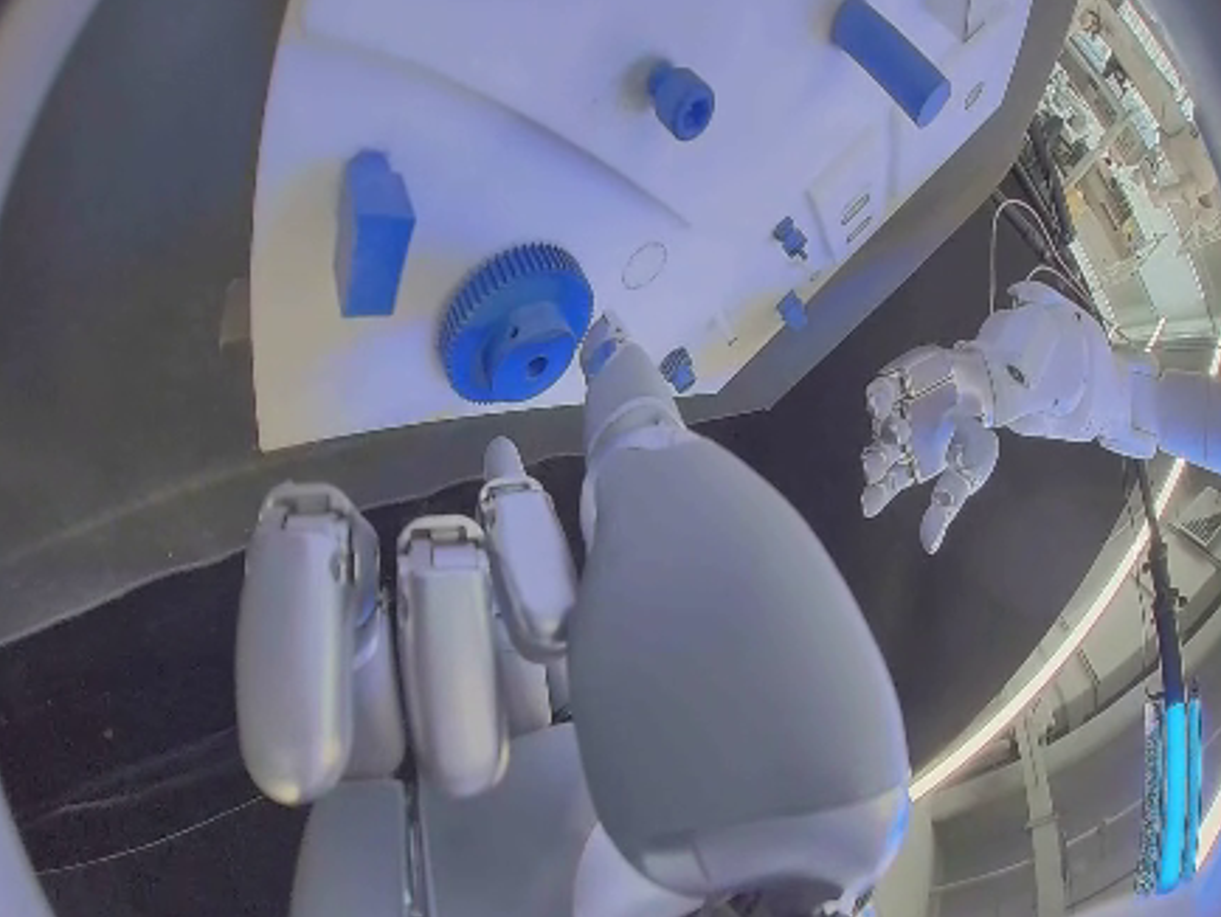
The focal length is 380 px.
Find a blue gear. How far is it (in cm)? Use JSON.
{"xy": [513, 327], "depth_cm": 11.5}
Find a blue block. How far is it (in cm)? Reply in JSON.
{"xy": [375, 220], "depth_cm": 5.5}
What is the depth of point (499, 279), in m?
0.106
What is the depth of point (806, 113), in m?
0.106
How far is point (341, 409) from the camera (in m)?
0.119
